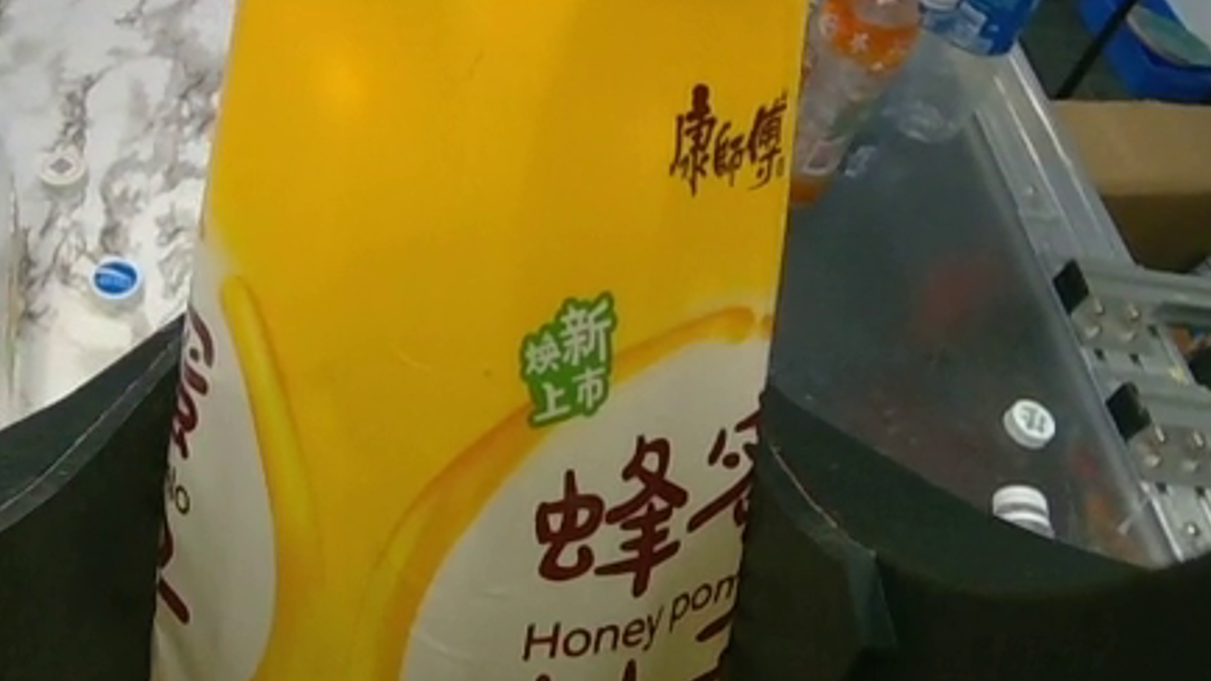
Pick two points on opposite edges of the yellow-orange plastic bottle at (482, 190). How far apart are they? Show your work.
Actual span: about 4.8 cm
Edge pixels: (216, 159), (781, 225)
Apparent span = sqrt((781 - 216)^2 + (225 - 159)^2) = 569 px
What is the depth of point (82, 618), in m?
0.091
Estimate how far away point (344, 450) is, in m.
0.087
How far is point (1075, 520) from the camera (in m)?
0.692
